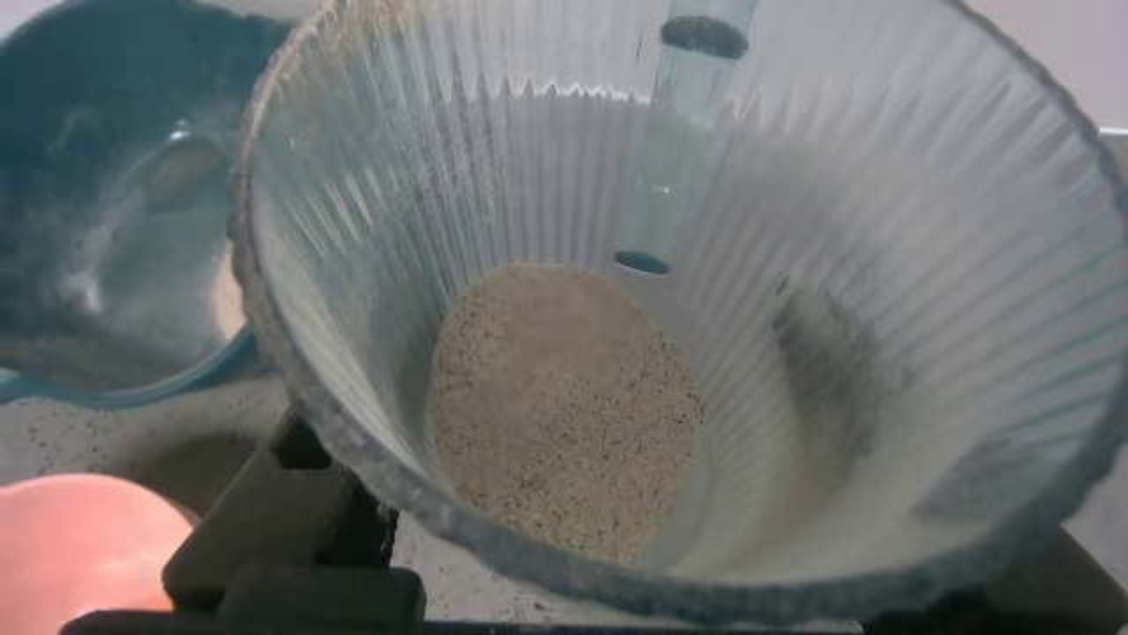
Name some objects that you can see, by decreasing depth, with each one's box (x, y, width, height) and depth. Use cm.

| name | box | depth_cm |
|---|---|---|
| teal bowl | [0, 0, 289, 407] | 32.3 |
| pink bowl | [0, 474, 192, 161] | 23.4 |

